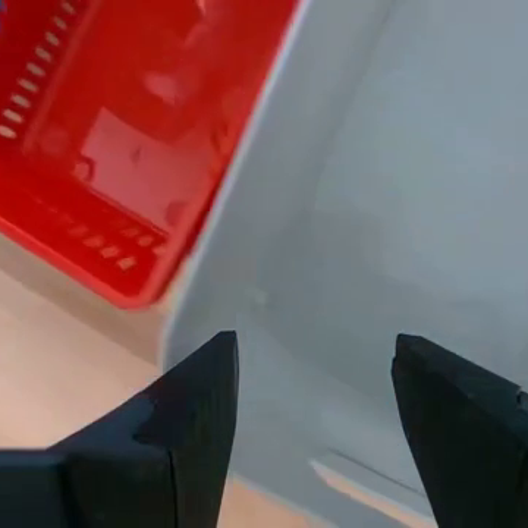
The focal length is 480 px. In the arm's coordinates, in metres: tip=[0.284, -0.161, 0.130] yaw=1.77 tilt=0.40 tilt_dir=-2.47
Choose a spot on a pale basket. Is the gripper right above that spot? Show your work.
Pale basket: at (500, 206)
Spot straight below the gripper: (344, 308)
Error right in the picture ≈ 0.065 m
Error up in the picture ≈ 0.044 m
Picture right, in the arm's axes = (cos(yaw), sin(yaw)) = (cos(1.77), sin(1.77)) = (-0.198, 0.980)
Picture up, in the arm's axes = (-sin(yaw), cos(yaw)) = (-0.980, -0.198)
Move = error right × picture right + error up × picture up = 0.065 × (-0.198, 0.980) + 0.044 × (-0.980, -0.198) = (-0.056, 0.055) m
Target = tip + move = (0.284, -0.161) + (-0.056, 0.055) = (0.228, -0.106) m
Length of the move = √((-0.056)² + 0.055²) = 0.078 m
Lined up (within 0.02 m)? 0.078 ≥ 0.02, so no
